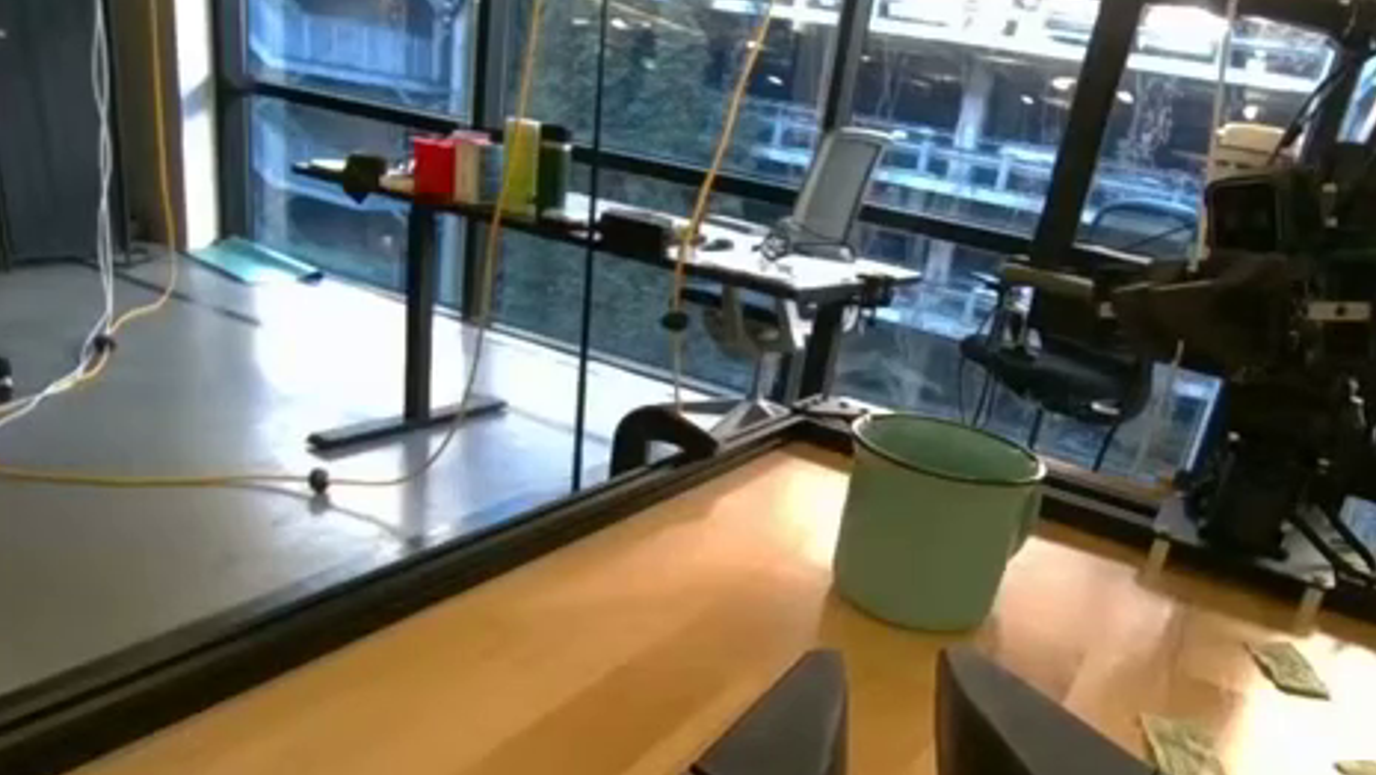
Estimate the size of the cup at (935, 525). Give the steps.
Real size ≈ 10.4 cm
Edge pixels: (843, 511), (1025, 539)
Size in the image = √((1025 − 843)² + (539 − 511)²) = 184 px
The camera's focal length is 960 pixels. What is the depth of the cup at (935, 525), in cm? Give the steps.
Distance from the camera = focal length × real size / size in the image = 960 × 10.4 / 184 = 54.3 cm
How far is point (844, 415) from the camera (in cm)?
83.7
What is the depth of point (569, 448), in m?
3.228
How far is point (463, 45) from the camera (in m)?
3.845
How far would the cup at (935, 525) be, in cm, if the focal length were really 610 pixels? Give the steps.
Distance from the camera = focal length × real size / size in the image = 610 × 10.4 / 184 = 34.5 cm
